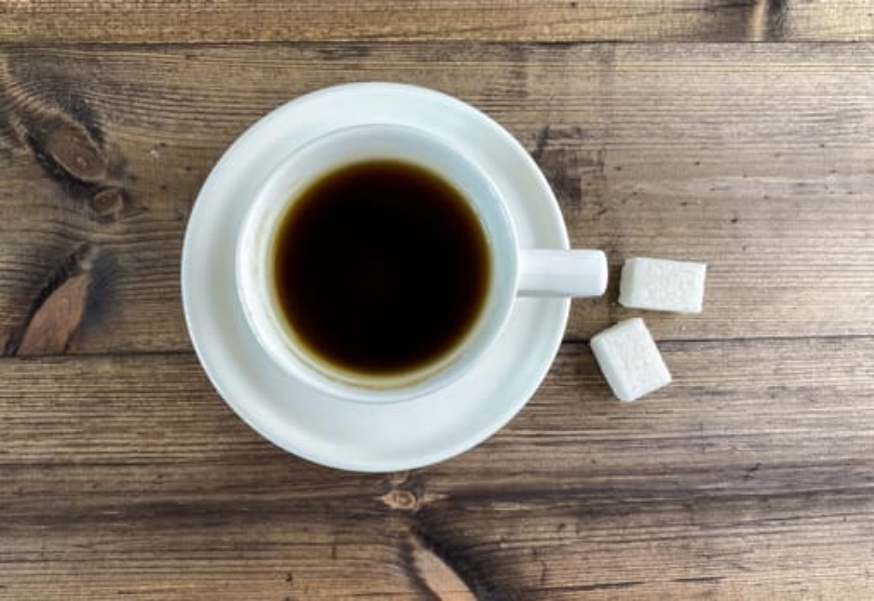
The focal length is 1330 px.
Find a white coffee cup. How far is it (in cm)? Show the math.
Pixel: (493, 224)
Endpoints: (236, 254), (603, 272)
Apparent size = √((603 − 236)² + (272 − 254)²) = 367 px
Physical size ≈ 12.2 cm
Distance = focal length × physical size ÷ apparent size = 1330 × 12.2 ÷ 367 = 44.2 cm
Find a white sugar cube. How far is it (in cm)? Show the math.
Pixel: (663, 285)
Endpoints: (620, 282), (703, 287)
Apparent size = √((703 − 620)² + (287 − 282)²) = 83 px
Physical size ≈ 3.2 cm
Distance = focal length × physical size ÷ apparent size = 1330 × 3.2 ÷ 83 = 51.3 cm
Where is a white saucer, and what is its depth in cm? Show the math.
Pixel: (316, 409)
Endpoints: (316, 93), (409, 467)
Apparent size = √((409 − 316)² + (467 − 93)²) = 385 px
Physical size ≈ 13.5 cm
Distance = focal length × physical size ÷ apparent size = 1330 × 13.5 ÷ 385 = 46.6 cm
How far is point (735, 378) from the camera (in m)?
0.523
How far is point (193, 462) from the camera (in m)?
0.510
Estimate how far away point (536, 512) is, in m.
0.520
